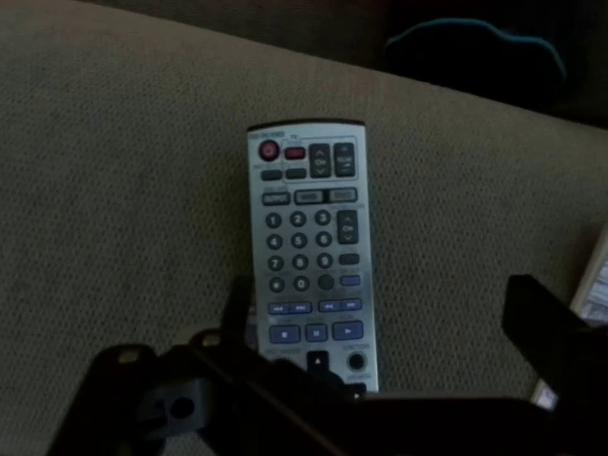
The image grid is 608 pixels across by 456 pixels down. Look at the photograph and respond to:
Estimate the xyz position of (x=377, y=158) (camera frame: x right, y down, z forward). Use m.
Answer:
(0.037, -0.035, 0.238)

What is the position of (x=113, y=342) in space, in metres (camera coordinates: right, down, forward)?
(-0.090, 0.054, 0.218)

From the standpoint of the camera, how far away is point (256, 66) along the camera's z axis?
0.255 m

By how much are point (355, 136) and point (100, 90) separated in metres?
0.131

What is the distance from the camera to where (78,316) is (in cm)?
21.6

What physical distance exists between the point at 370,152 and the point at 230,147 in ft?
0.233

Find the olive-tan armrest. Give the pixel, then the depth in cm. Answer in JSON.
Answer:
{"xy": [110, 159], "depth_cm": 22.2}

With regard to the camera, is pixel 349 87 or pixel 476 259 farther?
pixel 349 87

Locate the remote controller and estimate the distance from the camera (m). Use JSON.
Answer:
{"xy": [313, 253], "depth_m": 0.207}

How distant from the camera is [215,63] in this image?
0.252 metres

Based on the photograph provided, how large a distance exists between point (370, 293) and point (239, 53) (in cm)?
15.3

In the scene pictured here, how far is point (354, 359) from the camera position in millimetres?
205

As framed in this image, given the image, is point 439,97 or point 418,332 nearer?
point 418,332

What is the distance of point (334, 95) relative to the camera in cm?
25.5

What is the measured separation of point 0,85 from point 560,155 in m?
0.288

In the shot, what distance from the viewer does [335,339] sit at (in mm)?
205

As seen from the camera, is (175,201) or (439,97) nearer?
(175,201)

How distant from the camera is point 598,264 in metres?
0.227

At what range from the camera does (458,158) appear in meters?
0.246
